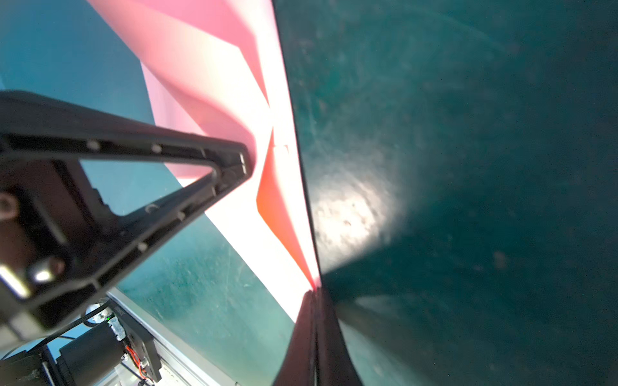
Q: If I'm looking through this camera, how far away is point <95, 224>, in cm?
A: 6.9 centimetres
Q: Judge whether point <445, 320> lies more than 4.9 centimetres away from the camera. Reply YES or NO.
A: YES
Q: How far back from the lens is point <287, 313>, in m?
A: 0.112 metres
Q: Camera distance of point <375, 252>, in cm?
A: 7.6 centimetres
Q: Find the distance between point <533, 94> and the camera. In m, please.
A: 0.046 metres
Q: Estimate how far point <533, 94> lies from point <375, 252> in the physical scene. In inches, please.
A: 2.2 inches
